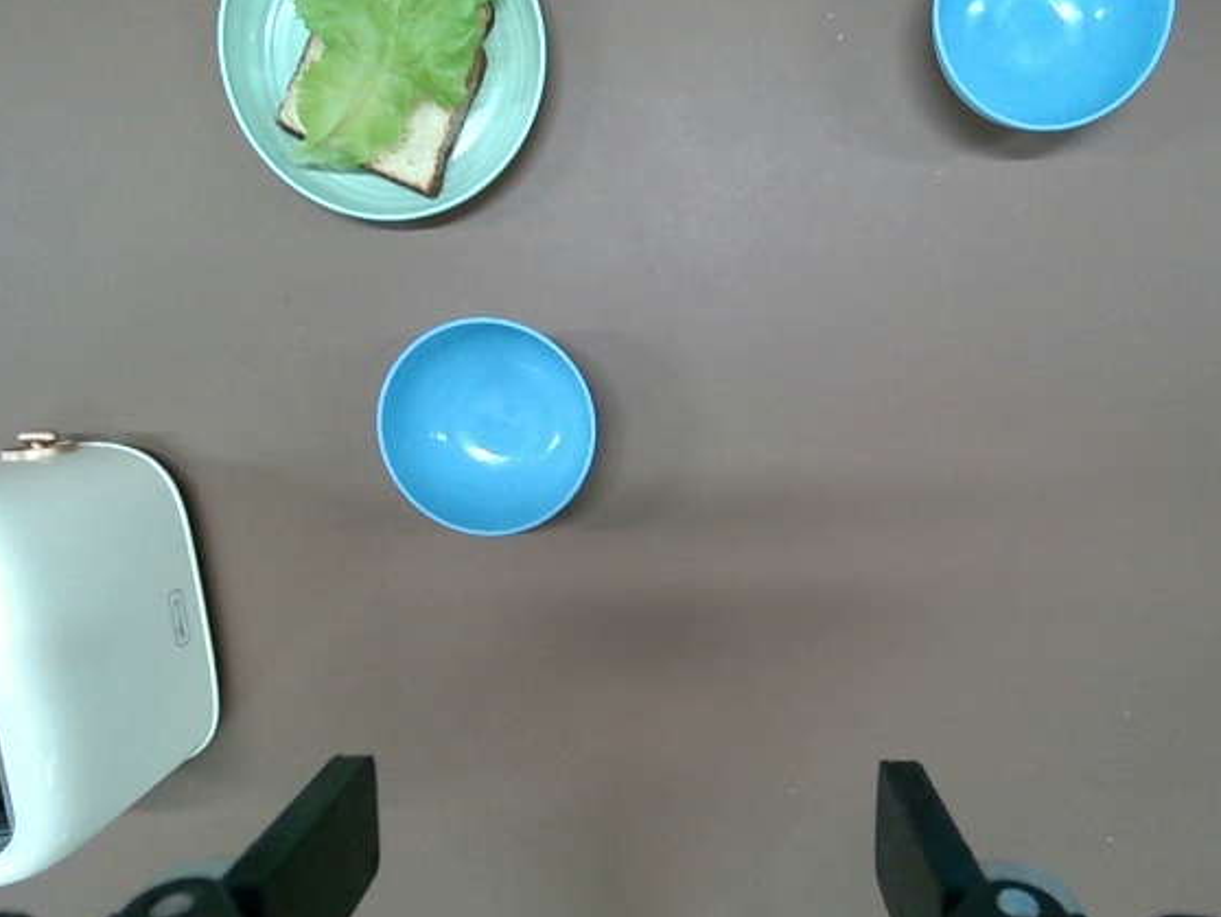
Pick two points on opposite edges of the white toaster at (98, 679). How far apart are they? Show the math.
Physical size ≈ 23.9 cm
Edges: (98, 443), (98, 830)
Size in the image = 830 − 443 = 387 px
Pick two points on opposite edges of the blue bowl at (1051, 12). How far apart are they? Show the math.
Physical size ≈ 13.2 cm
Edges: (933, 27), (1169, 27)
Size in the image = 1169 − 933 = 236 px
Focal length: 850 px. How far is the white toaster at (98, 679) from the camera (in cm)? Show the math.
Distance = focal length × physical size ÷ size in the image = 850 × 23.9 ÷ 387 = 52.5 cm
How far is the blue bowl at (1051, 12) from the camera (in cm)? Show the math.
Distance = focal length × physical size ÷ size in the image = 850 × 13.2 ÷ 236 = 47.5 cm
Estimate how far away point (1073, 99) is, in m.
0.508
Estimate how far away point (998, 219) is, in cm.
54.3
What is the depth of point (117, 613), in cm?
50.0
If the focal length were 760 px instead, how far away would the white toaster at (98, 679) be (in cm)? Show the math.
Distance = focal length × physical size ÷ size in the image = 760 × 23.9 ÷ 387 = 46.9 cm
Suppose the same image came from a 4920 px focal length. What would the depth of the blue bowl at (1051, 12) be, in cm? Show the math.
Distance = focal length × physical size ÷ size in the image = 4920 × 13.2 ÷ 236 = 275.2 cm
